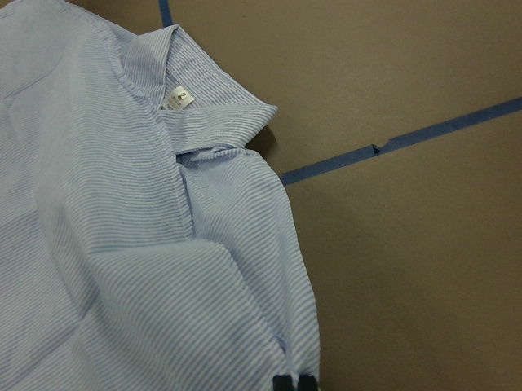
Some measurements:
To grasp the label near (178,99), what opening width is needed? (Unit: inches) 0.9 in.
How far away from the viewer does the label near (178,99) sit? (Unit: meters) 0.313 m.
